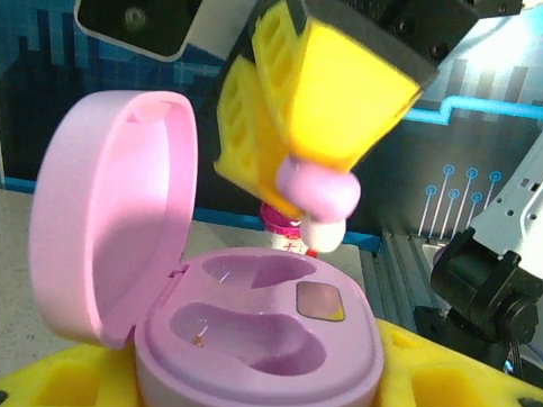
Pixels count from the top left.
Depth comparison between the spot at column 306, row 106 and the spot at column 379, row 192: which is farther? Answer in a sentence.

Of the spot at column 306, row 106 and the spot at column 379, row 192, the one sitting further away is the spot at column 379, row 192.

Which is closer: the pink-purple earbud near column 318, row 195, the spot at column 418, row 311? Answer in a sentence.

Of the pink-purple earbud near column 318, row 195 and the spot at column 418, row 311, the lower depth value goes to the pink-purple earbud near column 318, row 195.

Range to the spot at column 63, row 362? Answer in a sentence.

Along the camera's viewing axis, the spot at column 63, row 362 is 7.0 cm out.

Out of the spot at column 356, row 271 and the spot at column 517, row 403, which one is the farther away? Answer in a sentence.

Comparing the spot at column 356, row 271 with the spot at column 517, row 403, the object at greater depth is the spot at column 356, row 271.

What's the z-distance of the spot at column 389, row 285 from the camera? Answer in a sentence.

In camera coordinates, the spot at column 389, row 285 has a depth of 62.9 cm.

Tell me the distance between the spot at column 389, row 285 and the pink-purple earbud near column 318, row 195. Answer in a sentence.

Between the spot at column 389, row 285 and the pink-purple earbud near column 318, row 195, the distance is 56.1 cm.

